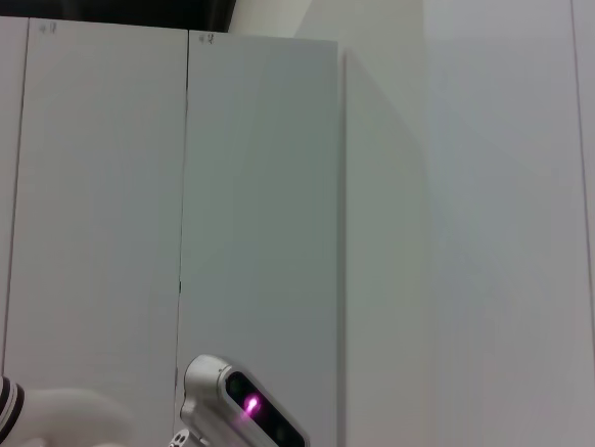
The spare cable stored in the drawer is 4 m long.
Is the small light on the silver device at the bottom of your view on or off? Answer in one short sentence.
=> The small light is on.
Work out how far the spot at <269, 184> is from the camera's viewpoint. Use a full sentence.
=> The spot at <269, 184> is at a depth of 143 centimeters.
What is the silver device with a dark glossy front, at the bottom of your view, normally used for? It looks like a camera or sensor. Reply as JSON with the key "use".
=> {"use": "capturing images or sensing the surroundings"}
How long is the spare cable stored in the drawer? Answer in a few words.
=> 4 m
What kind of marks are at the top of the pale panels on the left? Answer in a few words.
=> Small dark handwritten-looking marks
